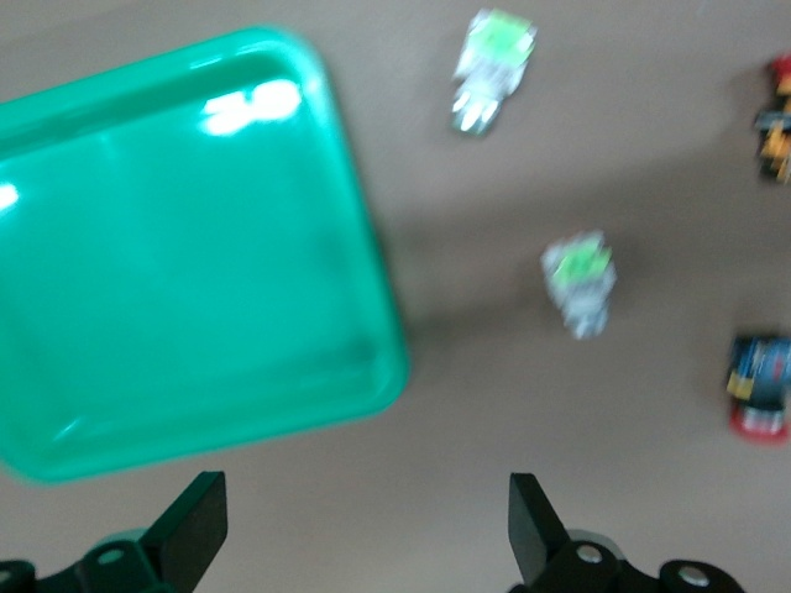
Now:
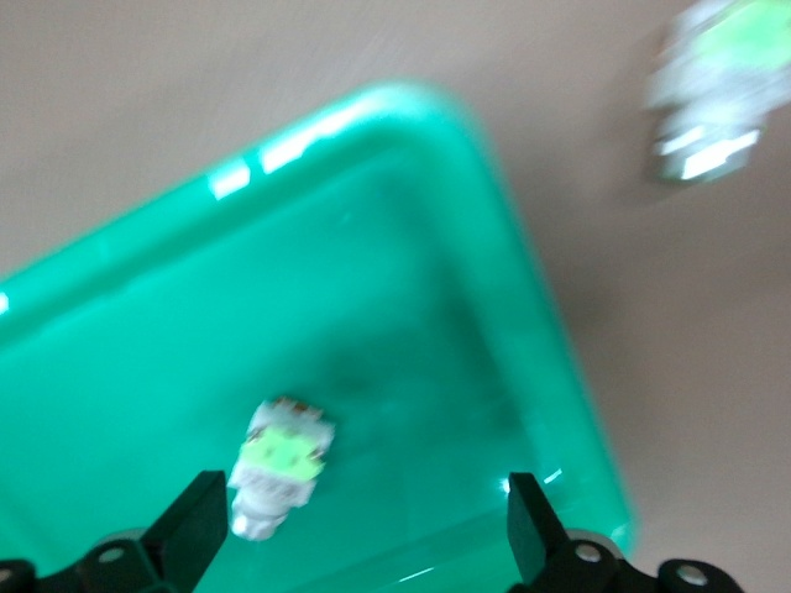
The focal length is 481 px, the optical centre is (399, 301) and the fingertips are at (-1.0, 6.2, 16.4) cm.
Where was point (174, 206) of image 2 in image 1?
[127, 76]
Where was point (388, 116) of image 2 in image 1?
[275, 50]
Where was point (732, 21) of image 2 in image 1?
[485, 29]
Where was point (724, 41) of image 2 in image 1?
[484, 41]
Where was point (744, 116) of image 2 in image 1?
[490, 90]
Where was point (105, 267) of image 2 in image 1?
[65, 116]
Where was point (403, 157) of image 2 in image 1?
[282, 82]
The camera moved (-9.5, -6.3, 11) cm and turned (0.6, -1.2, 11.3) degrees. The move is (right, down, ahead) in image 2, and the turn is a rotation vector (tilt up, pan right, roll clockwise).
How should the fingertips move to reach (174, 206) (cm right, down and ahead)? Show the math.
In image 1: (127, 76)
Lens distortion: small
Without the rotation = (127, 76) rotated by (-0.6, 1.2, -11.3) degrees = (104, 140)
Shift in x = 104 - 174 = -70 px
Pixels from centre = 104 - 399 = -295 px
Depth = (focal length × move right - pixels from centre × move ahead) / shift = (481 × (-9.5) - (-295) × 11) / (-70) = (-4569.5 - (-3245)) / (-70) = -1324.5 / (-70) = 18.9 cm
Right of the camera = (x - centre x) × depth / focal length = (174 - 399) × 18.9 / 481 = -8.8 cm
Down from the camera = (y - centre y) × depth / focal length = (206 - 301) × 18.9 / 481 = -3.7 cm
Offset = (right, down, depth) - fingertips = (-8.8, -3.7, 18.9) - (-1.0, 6.2, 16.4) = (-7.8, -9.9, 2.5) cm
Between the fingers? no
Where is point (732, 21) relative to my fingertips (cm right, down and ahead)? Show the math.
In image 1: (485, 29)
Lens distortion: small
Without the rotation = (485, 29) rotated by (-0.6, 1.2, -11.3) degrees = (440, 22)
Shift in x = 440 - 732 = -292 px
Pixels from centre = 440 - 399 = 41 px
Depth = (focal length × move right - pixels from centre × move ahead) / shift = (481 × (-9.5) - 41 × 11) / (-292) = (-4569.5 - 451) / (-292) = -5020.5 / (-292) = 17.2 cm
Right of the camera = (x - centre x) × depth / focal length = (732 - 399) × 17.2 / 481 = 11.9 cm
Down from the camera = (y - centre y) × depth / focal length = (21 - 301) × 17.2 / 481 = -10.0 cm
Offset = (right, down, depth) - fingertips = (11.9, -10.0, 17.2) - (-1.0, 6.2, 16.4) = (12.9, -16.2, 0.8) cm
Between the fingers? no
